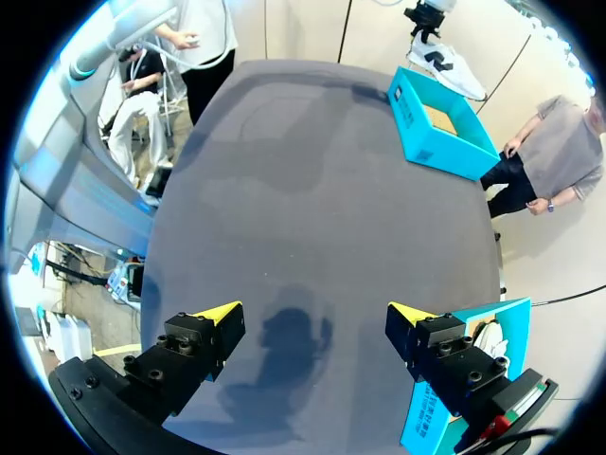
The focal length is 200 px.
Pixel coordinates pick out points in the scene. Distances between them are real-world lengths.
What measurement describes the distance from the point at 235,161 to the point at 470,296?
0.695m

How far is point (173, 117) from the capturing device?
57.28 inches

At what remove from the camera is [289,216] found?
1.346 feet

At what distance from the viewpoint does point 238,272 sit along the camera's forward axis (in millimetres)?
365

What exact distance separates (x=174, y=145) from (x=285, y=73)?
4.529 ft

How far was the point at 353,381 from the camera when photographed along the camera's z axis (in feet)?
1.034

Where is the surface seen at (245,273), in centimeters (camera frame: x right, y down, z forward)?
(-13.7, 7.8, 36.6)

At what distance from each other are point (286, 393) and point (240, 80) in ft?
3.255

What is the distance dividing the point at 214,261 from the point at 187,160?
11.78 inches

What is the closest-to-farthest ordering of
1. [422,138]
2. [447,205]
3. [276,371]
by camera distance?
[276,371] → [422,138] → [447,205]

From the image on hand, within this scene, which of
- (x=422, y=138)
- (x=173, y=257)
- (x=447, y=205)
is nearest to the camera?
(x=173, y=257)

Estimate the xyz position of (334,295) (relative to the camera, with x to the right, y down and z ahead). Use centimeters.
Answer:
(3.6, 11.9, 36.9)

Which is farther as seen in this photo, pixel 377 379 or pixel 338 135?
pixel 338 135

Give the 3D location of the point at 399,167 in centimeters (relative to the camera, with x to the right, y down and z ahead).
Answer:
(22.2, -17.7, 48.2)

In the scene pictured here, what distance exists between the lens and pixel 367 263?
0.394m

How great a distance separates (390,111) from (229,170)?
55.5cm

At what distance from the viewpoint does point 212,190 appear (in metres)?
0.415

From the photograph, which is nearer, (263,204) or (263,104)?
(263,204)

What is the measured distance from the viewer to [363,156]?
47.9 cm

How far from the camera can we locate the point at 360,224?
1.374 feet

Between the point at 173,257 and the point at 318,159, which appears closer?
the point at 173,257

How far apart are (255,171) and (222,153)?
0.395 ft

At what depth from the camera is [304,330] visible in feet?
1.126
